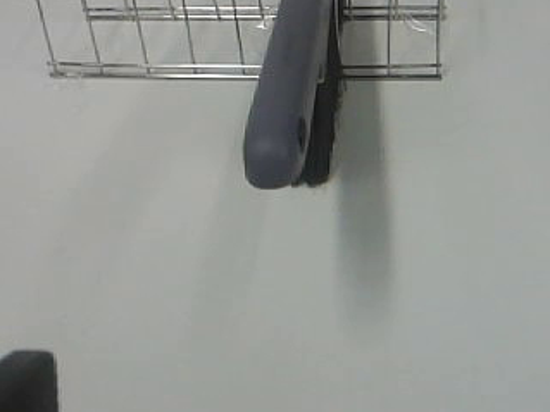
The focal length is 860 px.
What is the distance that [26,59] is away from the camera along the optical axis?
69.1cm

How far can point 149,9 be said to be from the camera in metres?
0.72

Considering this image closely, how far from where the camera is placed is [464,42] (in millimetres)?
652

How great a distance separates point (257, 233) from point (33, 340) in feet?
0.46

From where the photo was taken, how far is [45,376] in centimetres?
11.7

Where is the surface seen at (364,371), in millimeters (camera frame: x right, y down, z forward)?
(47, 87, 453)

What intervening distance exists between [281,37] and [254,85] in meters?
0.18

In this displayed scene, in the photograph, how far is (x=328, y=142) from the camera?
0.57 meters

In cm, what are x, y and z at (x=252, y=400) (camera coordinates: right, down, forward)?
(-1.1, 10.0, 44.9)

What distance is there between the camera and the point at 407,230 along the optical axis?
520 millimetres

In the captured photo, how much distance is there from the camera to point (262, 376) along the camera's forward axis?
458 mm

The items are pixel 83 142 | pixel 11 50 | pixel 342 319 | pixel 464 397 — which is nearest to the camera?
pixel 464 397

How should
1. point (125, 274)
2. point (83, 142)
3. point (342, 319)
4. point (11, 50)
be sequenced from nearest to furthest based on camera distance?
point (342, 319) < point (125, 274) < point (83, 142) < point (11, 50)

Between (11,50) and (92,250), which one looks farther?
(11,50)

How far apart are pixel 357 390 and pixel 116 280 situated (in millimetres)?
163

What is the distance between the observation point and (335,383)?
449 millimetres

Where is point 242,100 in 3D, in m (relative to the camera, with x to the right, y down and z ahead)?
(-0.024, -0.077, 0.629)

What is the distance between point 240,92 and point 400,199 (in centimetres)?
16.3

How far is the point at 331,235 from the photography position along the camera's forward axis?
1.721 ft

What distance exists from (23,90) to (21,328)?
0.23m

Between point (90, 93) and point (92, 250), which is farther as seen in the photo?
point (90, 93)

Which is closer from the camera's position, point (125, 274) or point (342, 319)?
point (342, 319)

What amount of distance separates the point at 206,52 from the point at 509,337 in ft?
1.12
